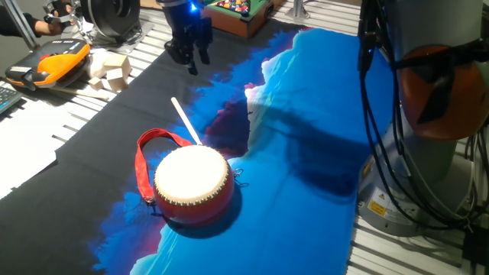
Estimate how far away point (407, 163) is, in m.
0.655
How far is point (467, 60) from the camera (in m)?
0.450
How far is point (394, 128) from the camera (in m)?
0.686
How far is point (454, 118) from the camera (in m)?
0.476
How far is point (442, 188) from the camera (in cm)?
65.1
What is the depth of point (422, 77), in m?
0.480
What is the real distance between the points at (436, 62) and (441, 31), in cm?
3.9
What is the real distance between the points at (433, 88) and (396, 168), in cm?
23.0
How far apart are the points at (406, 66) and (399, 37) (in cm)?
4.2
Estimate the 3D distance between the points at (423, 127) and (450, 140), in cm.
3.9
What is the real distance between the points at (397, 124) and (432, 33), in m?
0.257
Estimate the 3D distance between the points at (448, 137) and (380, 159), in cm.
21.2
